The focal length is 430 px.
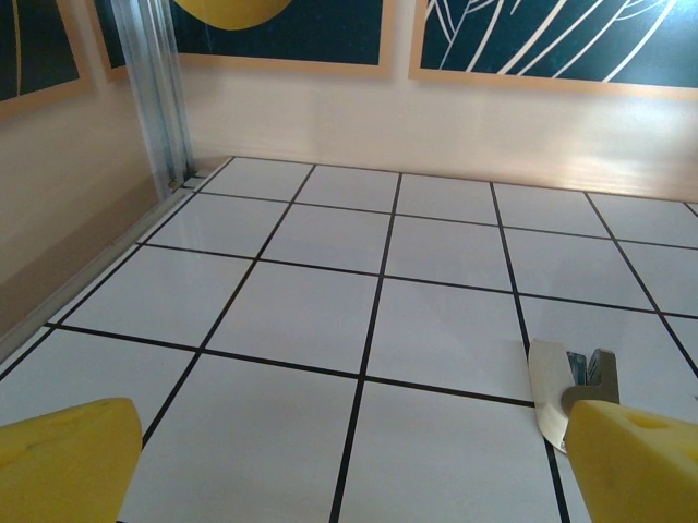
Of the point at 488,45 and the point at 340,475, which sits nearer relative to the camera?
the point at 340,475

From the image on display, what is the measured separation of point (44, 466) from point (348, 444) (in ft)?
0.55

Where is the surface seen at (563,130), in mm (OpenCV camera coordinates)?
(222, -137, 439)

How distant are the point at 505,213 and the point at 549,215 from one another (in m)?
0.04

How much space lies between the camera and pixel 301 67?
45.0cm

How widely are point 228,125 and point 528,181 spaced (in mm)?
346

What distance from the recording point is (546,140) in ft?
1.47

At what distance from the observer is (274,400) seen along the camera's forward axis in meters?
0.23

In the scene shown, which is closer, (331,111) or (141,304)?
(141,304)

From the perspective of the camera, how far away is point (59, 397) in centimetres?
23.2

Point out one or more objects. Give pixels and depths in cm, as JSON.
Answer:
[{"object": "metal post", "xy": [153, 93], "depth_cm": 45.9}]

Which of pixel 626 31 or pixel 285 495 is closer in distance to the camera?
pixel 285 495

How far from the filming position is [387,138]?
47.6cm

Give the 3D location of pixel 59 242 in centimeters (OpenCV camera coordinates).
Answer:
(-25.2, -1.9, 37.5)

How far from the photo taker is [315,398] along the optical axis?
237mm

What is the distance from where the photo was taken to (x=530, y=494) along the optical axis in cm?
19.7

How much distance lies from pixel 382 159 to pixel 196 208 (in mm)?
210

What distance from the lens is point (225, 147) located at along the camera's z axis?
516 millimetres
